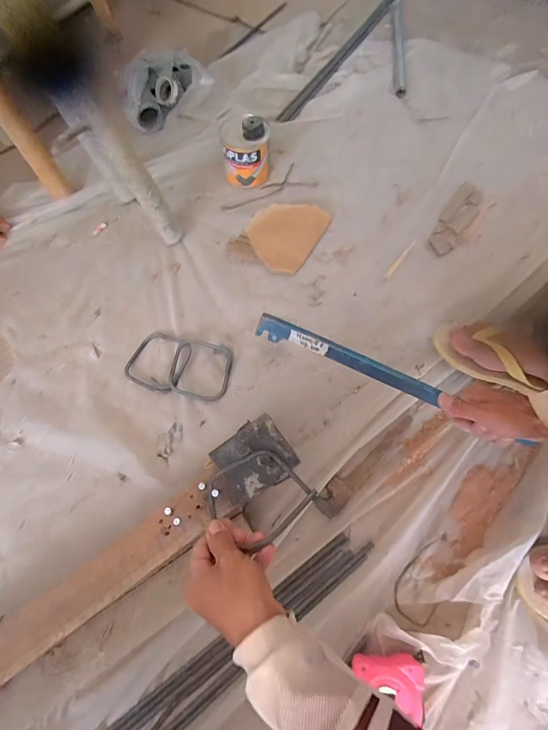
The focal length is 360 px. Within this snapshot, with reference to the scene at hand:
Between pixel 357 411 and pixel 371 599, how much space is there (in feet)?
0.863

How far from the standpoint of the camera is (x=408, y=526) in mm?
530

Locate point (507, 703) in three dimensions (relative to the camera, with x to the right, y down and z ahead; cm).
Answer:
(29.0, 42.2, 45.4)

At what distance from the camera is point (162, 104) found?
2.671ft

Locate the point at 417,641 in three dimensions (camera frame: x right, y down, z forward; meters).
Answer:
(0.182, 0.350, 0.462)

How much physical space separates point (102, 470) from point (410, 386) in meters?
0.471

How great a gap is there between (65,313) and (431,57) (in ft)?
3.360

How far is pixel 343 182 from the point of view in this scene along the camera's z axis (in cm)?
74.1

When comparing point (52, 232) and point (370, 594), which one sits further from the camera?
point (52, 232)

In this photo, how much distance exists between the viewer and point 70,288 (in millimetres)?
675

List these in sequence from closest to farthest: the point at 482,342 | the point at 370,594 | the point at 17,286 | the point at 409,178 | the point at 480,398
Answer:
the point at 480,398, the point at 370,594, the point at 482,342, the point at 17,286, the point at 409,178

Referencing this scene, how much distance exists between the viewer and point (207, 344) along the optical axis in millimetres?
619

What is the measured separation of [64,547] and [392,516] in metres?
0.472

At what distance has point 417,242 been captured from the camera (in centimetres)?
71.1

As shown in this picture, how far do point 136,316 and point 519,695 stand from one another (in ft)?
2.534

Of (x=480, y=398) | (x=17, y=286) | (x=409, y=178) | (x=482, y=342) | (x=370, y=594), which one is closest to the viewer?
(x=480, y=398)

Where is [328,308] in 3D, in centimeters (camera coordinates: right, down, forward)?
(9.6, -10.1, 64.7)

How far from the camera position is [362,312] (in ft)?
2.137

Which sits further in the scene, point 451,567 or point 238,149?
point 238,149

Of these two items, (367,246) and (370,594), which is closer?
(370,594)

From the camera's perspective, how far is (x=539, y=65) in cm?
86.3

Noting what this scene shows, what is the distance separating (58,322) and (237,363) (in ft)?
1.089

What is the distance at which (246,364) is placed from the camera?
62.8 cm
